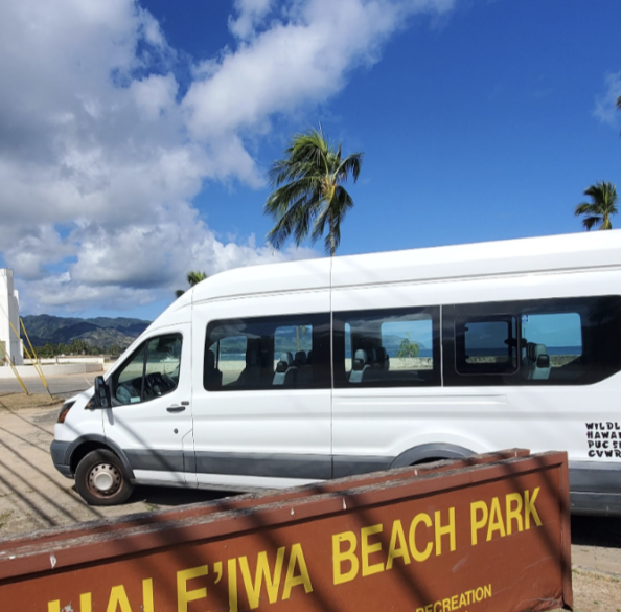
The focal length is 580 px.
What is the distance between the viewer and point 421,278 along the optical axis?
18.0 ft

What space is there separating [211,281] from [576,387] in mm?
3528

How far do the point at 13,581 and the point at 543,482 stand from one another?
97.2 inches

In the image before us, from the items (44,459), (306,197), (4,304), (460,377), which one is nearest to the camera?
(460,377)

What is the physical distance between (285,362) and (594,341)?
8.74ft

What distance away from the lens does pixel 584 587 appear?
4.31 m

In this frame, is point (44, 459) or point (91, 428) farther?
point (44, 459)

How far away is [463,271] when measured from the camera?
213 inches

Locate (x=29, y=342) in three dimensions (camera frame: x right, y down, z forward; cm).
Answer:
(-1113, 147, 2212)

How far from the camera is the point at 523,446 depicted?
16.7ft

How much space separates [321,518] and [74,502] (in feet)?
17.1

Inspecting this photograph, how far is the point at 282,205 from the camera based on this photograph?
1675 cm

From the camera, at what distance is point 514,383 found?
5.15 meters

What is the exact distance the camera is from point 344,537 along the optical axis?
83.4 inches

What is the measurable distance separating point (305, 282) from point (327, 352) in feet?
2.33

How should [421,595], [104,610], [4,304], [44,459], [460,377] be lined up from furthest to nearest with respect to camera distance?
1. [4,304]
2. [44,459]
3. [460,377]
4. [421,595]
5. [104,610]

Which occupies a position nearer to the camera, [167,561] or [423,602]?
[167,561]

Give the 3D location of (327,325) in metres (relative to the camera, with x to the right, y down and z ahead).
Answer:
(0.15, 0.21, 5.64)

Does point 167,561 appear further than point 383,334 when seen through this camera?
No

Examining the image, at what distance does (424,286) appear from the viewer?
5.48 m

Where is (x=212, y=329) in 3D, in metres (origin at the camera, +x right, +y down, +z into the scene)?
(-1.02, 0.25, 5.96)

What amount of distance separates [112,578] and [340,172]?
49.1 feet

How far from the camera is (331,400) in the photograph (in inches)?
218
